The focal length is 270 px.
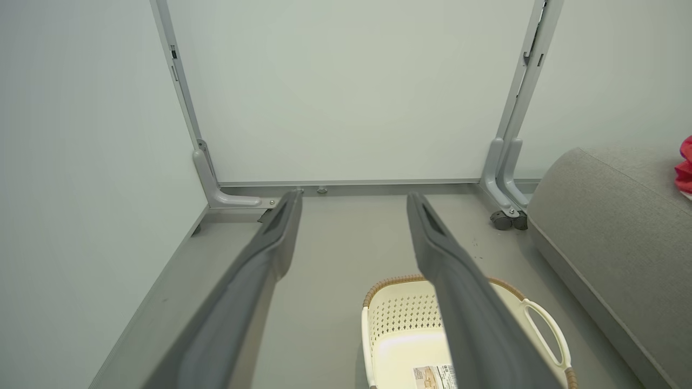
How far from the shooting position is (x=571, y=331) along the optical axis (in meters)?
0.552

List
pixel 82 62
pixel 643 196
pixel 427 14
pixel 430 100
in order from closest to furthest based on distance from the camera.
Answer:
pixel 82 62, pixel 643 196, pixel 427 14, pixel 430 100

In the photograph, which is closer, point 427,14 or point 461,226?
point 427,14

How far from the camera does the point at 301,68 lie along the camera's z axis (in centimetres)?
72.5

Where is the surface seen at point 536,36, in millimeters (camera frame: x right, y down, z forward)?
(537, -425, 723)

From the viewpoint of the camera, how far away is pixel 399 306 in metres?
0.516

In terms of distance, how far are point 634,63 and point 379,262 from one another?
0.982 meters

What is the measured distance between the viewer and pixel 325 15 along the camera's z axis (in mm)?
659

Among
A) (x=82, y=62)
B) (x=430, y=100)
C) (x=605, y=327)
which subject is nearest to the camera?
(x=82, y=62)

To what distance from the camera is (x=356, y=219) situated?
0.868 metres

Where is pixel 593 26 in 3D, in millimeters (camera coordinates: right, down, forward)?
(694, -449, 700)

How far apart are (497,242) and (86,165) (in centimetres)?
96.3

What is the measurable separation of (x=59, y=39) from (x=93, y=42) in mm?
61

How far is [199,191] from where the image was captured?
73.7 cm

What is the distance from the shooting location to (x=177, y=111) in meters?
0.634

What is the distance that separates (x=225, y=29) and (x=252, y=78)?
13.0cm

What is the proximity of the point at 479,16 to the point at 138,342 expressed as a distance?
111.8 centimetres

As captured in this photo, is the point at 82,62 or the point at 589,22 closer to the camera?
the point at 82,62

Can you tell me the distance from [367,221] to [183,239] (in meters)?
0.519

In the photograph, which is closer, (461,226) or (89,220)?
(89,220)

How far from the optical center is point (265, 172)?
0.892 metres

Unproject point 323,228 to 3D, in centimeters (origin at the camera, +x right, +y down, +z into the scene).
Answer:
(-7.2, 13.2, 83.2)

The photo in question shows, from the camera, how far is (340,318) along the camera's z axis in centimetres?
58.7
